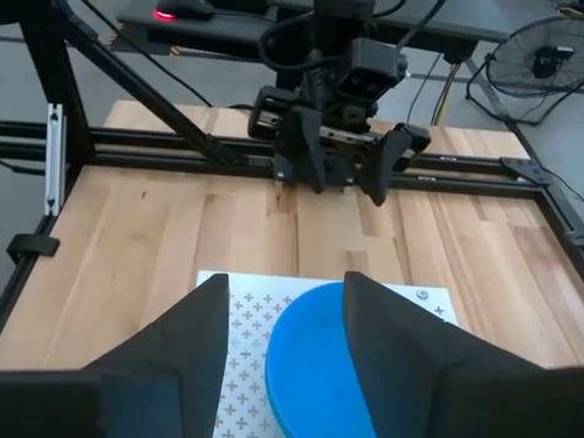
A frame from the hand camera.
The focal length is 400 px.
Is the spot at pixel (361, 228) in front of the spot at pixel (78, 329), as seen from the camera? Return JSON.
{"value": false}
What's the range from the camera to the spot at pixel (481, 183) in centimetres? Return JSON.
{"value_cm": 66.3}
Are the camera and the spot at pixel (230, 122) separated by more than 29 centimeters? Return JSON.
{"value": true}
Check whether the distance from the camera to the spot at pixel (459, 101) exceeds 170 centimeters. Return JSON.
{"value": true}
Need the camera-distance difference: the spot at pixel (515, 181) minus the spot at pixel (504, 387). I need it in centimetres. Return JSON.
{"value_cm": 62.7}
